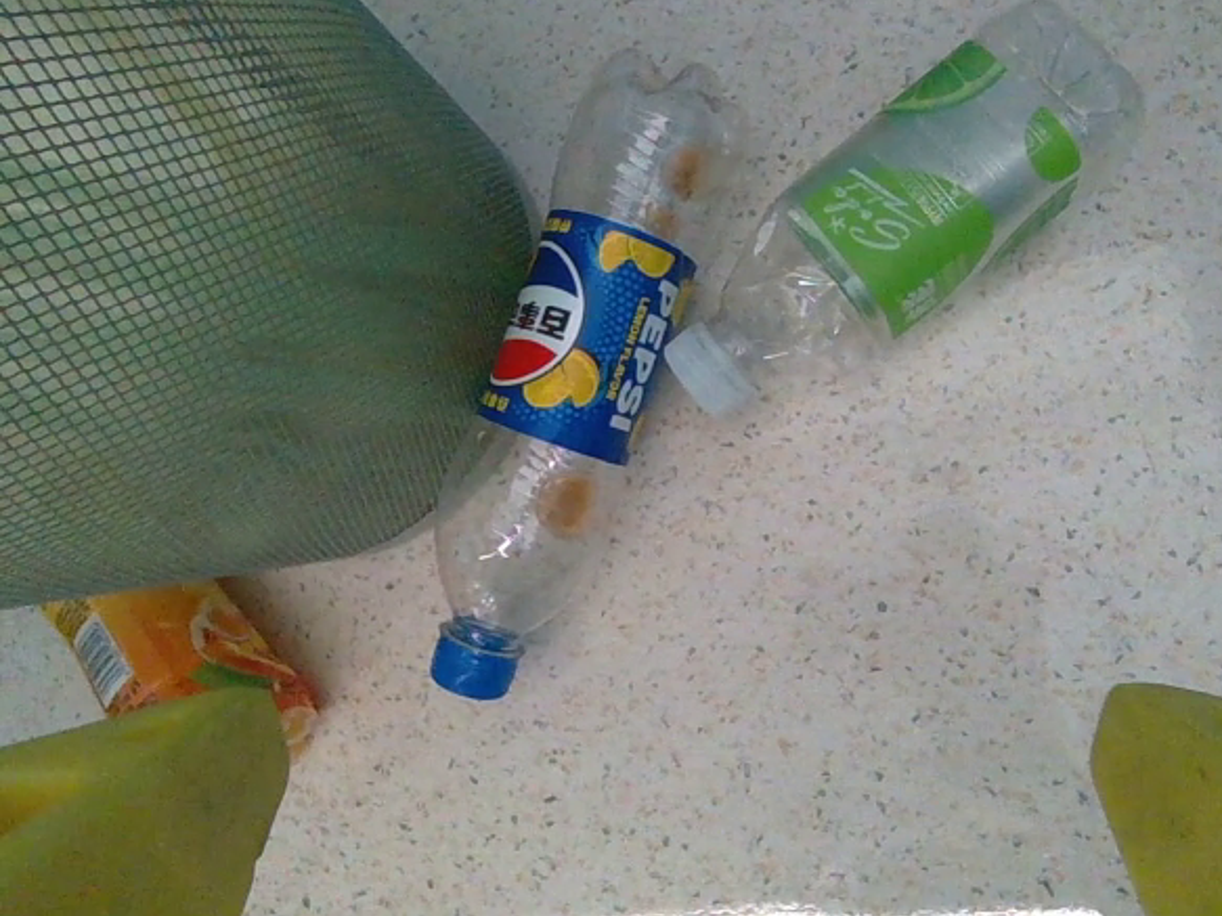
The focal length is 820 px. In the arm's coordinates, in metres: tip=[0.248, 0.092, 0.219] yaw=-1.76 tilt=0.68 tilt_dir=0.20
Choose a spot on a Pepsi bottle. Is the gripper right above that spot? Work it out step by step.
Pepsi bottle: pixel (650, 154)
Spot straight below the gripper: (860, 610)
Offset right in the image ≈ -0.057 m
Offset up in the image ≈ 0.154 m
Image right, in the arm's axes = (cos(yaw), sin(yaw)) = (cos(-1.76), sin(-1.76)) = (-0.188, -0.982)
Image up, in the arm's axes = (-sin(yaw), cos(yaw)) = (0.982, -0.188)
Move = offset right × image right + offset up × image up = -0.057 × (-0.188, -0.982) + 0.154 × (0.982, -0.188) = (0.162, 0.027) m
New position = tip + move = (0.248, 0.092) + (0.162, 0.027) = (0.410, 0.119) m
Length of the move = √(0.162² + 0.027²) = 0.164 m
Lined up (within 0.02 m)? 0.164 ≥ 0.02, so no
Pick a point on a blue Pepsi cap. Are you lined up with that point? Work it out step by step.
Blue Pepsi cap: pixel (476, 657)
Spot straight below the gripper: (860, 610)
Offset right in the image ≈ -0.128 m
Offset up in the image ≈ -0.014 m
Image right, in the arm's axes = (cos(yaw), sin(yaw)) = (cos(-1.76), sin(-1.76)) = (-0.188, -0.982)
Image up, in the arm's axes = (-sin(yaw), cos(yaw)) = (0.982, -0.188)
Move = offset right × image right + offset up × image up = -0.128 × (-0.188, -0.982) + (-0.014) × (0.982, -0.188) = (0.010, 0.128) m
New position = tip + move = (0.248, 0.092) + (0.010, 0.128) = (0.258, 0.220) m
Length of the move = √(0.010² + 0.128²) = 0.128 m
Lined up (within 0.02 m)? 0.128 ≥ 0.02, so no
